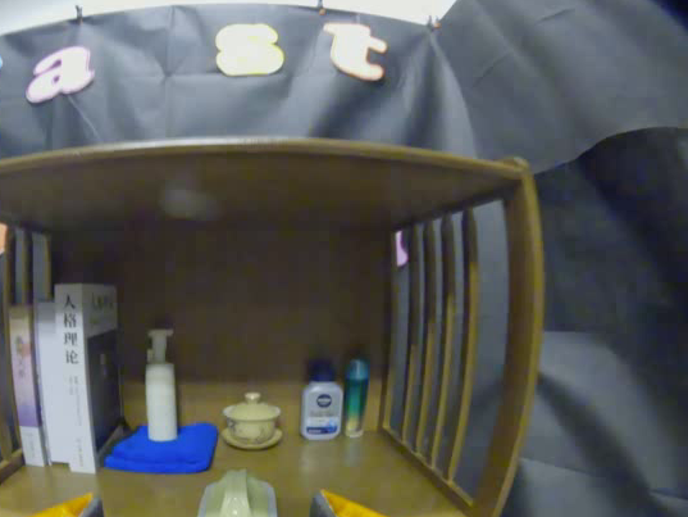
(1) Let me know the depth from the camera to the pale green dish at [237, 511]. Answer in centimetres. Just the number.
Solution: 27.7
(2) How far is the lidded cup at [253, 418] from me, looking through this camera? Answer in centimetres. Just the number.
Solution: 51.2
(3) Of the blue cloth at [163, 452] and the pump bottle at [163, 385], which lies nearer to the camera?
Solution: blue cloth
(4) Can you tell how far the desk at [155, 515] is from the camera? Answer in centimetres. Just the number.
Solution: 30.1
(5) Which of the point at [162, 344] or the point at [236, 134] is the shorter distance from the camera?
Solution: point at [162, 344]
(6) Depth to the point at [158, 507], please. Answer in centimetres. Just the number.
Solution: 31.8
